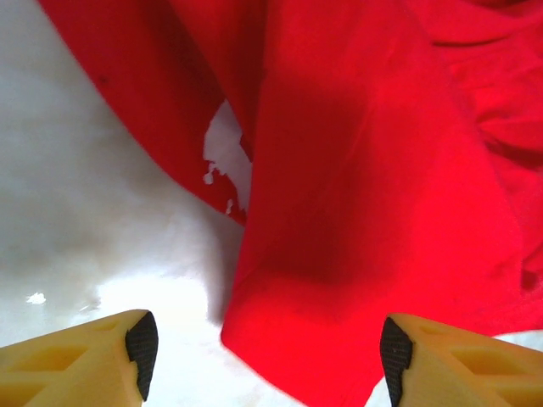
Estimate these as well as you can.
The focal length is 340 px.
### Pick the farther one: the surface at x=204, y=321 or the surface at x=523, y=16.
surface at x=523, y=16

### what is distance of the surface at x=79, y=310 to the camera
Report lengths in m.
0.118

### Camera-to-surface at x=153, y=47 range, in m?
0.105

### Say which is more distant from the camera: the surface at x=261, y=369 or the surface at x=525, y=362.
surface at x=261, y=369

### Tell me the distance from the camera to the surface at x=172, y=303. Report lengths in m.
0.133

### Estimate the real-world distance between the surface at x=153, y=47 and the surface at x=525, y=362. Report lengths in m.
0.125

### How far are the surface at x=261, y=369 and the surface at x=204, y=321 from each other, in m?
0.034

